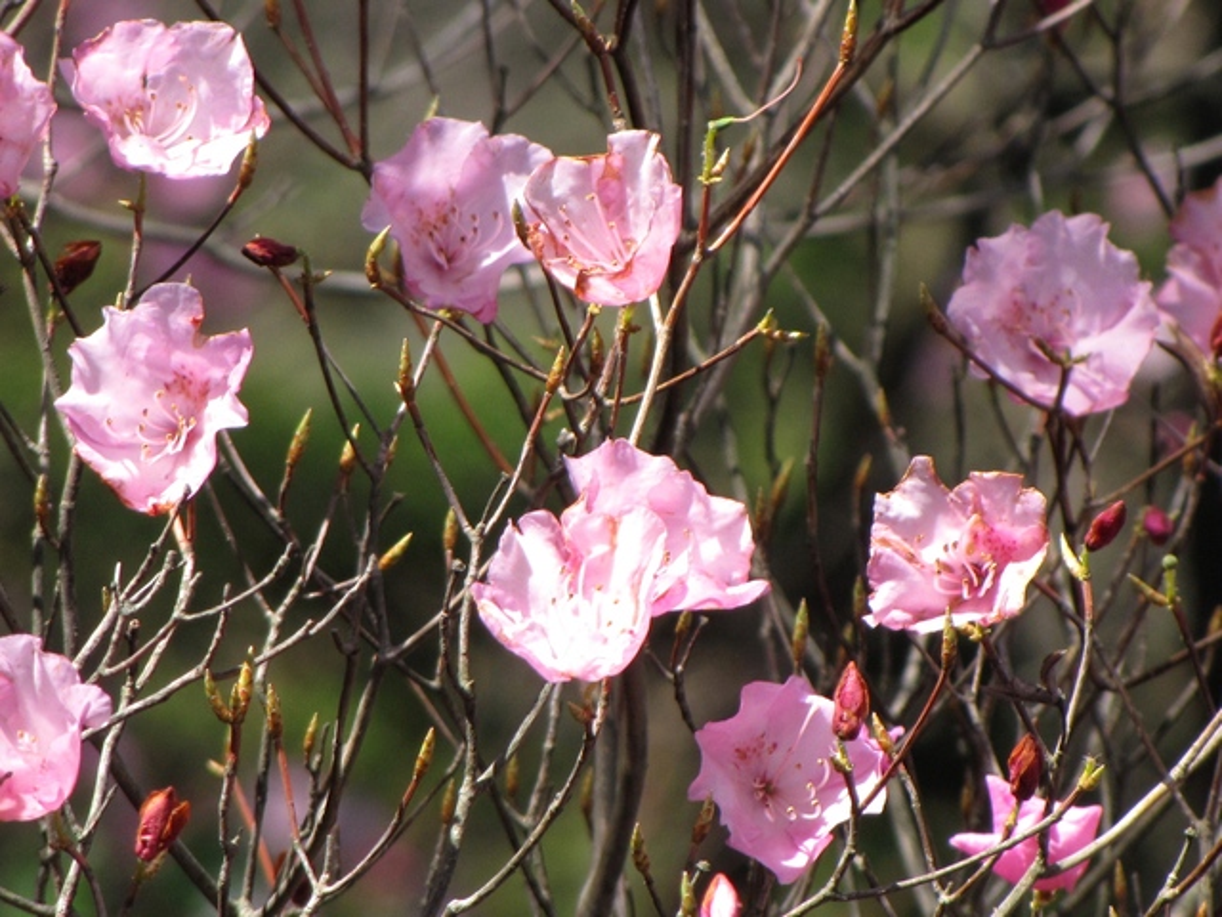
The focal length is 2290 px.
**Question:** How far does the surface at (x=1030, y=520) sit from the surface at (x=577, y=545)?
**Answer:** Roughly 104 mm

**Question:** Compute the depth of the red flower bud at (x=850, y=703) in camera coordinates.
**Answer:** Roughly 476 mm

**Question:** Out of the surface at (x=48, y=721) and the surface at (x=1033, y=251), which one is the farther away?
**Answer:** The surface at (x=1033, y=251)

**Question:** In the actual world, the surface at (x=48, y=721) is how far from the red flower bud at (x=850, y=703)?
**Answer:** Roughly 168 mm

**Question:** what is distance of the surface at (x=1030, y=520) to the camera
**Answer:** Roughly 511 mm

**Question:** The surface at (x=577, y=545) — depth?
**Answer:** Roughly 485 mm

